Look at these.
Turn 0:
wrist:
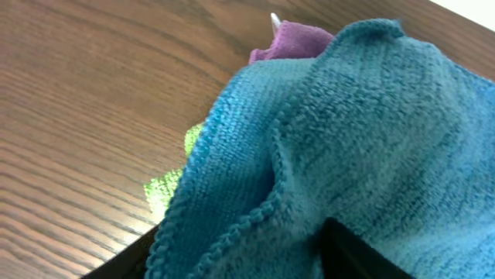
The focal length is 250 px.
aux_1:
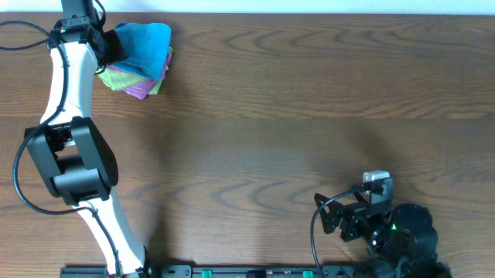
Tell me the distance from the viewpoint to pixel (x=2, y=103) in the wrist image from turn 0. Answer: Pixel (x=2, y=103) in the wrist image from turn 0 appears at a camera distance of 20.2 cm.
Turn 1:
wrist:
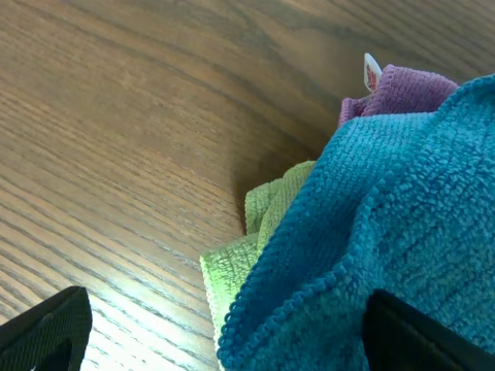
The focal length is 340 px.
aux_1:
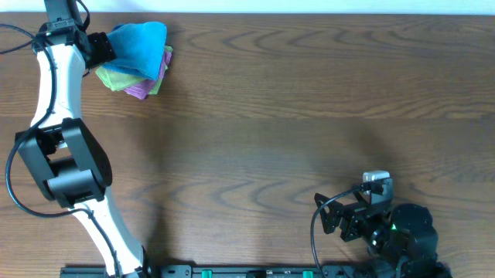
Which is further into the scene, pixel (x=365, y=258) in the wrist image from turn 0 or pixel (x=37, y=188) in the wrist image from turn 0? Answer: In terms of distance to the camera, between pixel (x=365, y=258) in the wrist image from turn 0 and pixel (x=37, y=188) in the wrist image from turn 0 the larger belongs to pixel (x=37, y=188) in the wrist image from turn 0.
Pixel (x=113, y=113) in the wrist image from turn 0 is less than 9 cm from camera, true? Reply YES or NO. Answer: NO
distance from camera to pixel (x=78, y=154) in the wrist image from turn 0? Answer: The picture puts pixel (x=78, y=154) in the wrist image from turn 0 at a depth of 20.4 cm.
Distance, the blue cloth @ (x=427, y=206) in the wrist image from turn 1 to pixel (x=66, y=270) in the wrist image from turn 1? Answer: The blue cloth @ (x=427, y=206) in the wrist image from turn 1 and pixel (x=66, y=270) in the wrist image from turn 1 sit about 20.5 cm from each other.
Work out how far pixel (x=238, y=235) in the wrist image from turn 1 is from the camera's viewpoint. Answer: The camera's distance to pixel (x=238, y=235) in the wrist image from turn 1 comes out to 21.6 cm.
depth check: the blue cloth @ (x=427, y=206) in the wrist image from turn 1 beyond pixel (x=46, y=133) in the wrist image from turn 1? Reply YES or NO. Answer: NO
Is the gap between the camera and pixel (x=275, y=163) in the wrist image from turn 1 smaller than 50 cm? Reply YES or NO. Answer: YES
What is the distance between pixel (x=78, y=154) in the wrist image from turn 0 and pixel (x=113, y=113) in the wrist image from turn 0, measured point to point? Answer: Measured point to point, pixel (x=78, y=154) in the wrist image from turn 0 and pixel (x=113, y=113) in the wrist image from turn 0 are 4.4 cm apart.
